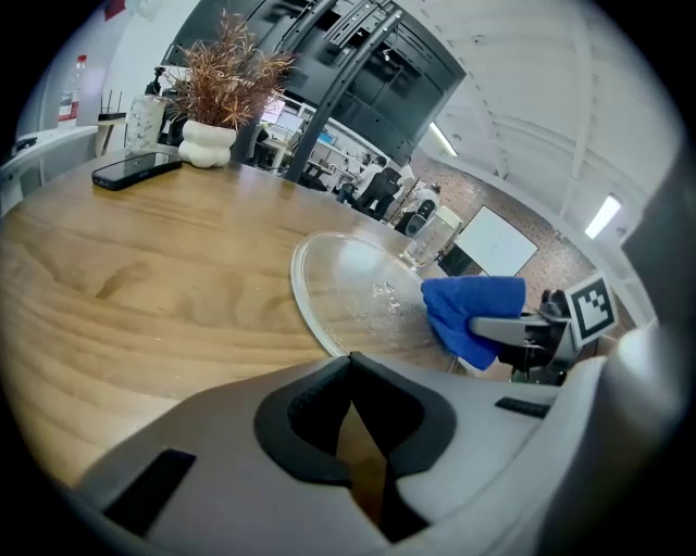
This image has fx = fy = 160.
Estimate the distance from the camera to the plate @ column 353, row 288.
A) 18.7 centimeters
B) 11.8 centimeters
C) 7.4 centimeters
A
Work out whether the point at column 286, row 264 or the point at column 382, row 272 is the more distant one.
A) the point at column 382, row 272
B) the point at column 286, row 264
A
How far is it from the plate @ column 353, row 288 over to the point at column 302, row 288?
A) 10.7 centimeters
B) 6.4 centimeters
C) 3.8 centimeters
B
